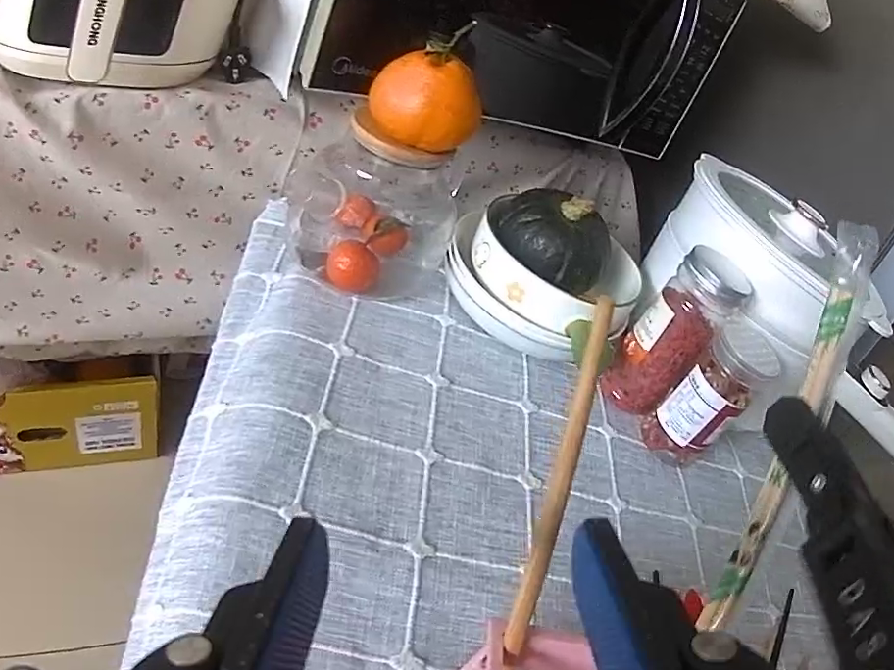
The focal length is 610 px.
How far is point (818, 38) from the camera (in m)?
0.600
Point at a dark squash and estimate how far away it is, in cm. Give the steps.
Position in the image: (559, 236)
Edges: (494, 200), (607, 261)
Apparent size = √((607 − 494)² + (261 − 200)²) = 128 px
Real size ≈ 10.5 cm
Depth = focal length × real size ÷ apparent size = 610 × 10.5 ÷ 128 = 50.0 cm
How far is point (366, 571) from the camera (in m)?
0.313
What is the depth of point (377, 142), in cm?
40.0
